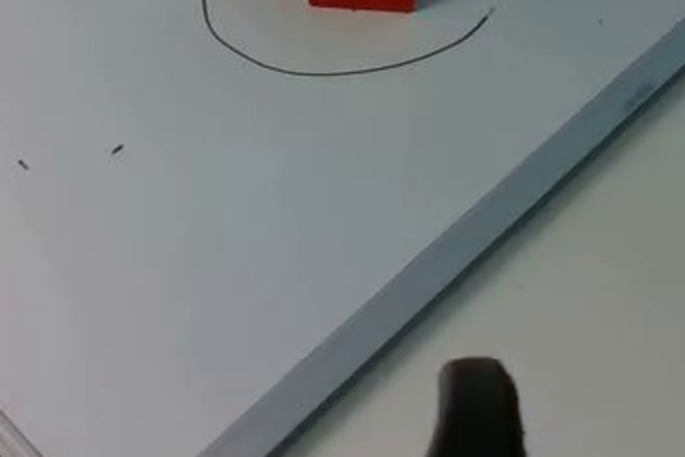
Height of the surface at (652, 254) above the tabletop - 0.0 cm
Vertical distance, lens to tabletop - 38.6 cm
